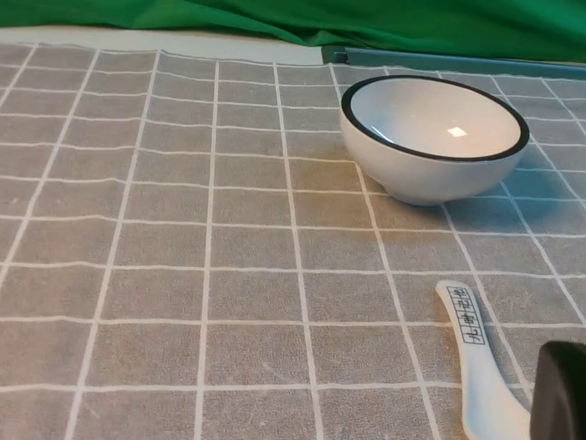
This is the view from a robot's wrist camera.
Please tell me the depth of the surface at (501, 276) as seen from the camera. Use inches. I'd estimate 14.3 inches.
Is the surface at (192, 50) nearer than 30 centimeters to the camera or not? No.
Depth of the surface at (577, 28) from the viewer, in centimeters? It's roughly 62.5 centimeters from the lens.
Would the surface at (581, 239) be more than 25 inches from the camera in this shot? No.
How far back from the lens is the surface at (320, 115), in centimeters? It's roughly 50.3 centimeters from the lens.
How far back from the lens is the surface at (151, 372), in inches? 11.3 inches, roughly.
